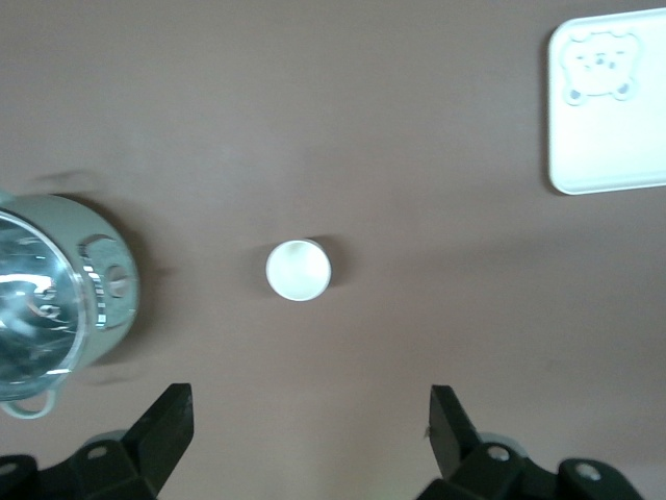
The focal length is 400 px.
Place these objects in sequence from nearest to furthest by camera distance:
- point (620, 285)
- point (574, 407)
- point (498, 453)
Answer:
point (498, 453) < point (620, 285) < point (574, 407)

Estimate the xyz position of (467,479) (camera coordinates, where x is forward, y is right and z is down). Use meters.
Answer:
(0.093, 0.031, 0.052)

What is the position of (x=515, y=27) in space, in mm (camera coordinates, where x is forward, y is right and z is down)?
(520, 233, -295)

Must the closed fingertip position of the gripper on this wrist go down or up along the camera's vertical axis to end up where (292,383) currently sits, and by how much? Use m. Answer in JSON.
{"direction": "down", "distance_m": 0.136}

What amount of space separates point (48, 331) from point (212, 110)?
0.371m

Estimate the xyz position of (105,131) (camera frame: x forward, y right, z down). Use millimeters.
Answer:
(557, -321, -171)

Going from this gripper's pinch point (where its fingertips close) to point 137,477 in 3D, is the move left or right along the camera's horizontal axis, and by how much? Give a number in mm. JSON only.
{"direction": "left", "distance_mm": 34}

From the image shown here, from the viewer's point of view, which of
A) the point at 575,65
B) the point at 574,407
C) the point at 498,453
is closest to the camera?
the point at 498,453

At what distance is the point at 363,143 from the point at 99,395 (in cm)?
56.2

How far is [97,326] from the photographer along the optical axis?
490 millimetres

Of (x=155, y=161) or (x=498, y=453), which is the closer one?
(x=498, y=453)

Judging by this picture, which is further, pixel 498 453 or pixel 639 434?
pixel 639 434

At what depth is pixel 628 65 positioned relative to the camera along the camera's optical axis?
523mm

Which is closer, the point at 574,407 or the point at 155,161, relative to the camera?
the point at 155,161

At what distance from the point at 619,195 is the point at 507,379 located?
1.011ft

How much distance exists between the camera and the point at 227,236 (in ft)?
1.905

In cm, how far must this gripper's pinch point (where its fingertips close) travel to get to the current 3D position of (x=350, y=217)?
42.3

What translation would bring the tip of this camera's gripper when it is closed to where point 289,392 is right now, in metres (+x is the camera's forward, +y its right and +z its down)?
(0.458, -0.061, 0.150)

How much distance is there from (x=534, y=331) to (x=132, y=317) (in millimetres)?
584

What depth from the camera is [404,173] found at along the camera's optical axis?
1.829 ft

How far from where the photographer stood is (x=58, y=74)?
544 mm

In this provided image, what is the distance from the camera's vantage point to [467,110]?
540 mm

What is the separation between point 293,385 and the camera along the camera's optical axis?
0.620 meters

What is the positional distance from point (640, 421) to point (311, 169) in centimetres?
63.1

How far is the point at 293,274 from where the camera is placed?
0.500 meters

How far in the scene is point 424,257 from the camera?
57.8 cm

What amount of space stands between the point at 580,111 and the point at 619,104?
0.052 m
